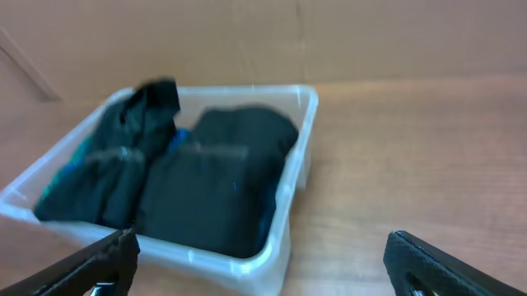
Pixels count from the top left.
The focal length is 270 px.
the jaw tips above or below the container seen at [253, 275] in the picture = above
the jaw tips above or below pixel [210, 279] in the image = above
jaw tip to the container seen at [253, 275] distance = 14.7 cm
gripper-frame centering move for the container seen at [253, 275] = 0.7 cm left and 11.9 cm down
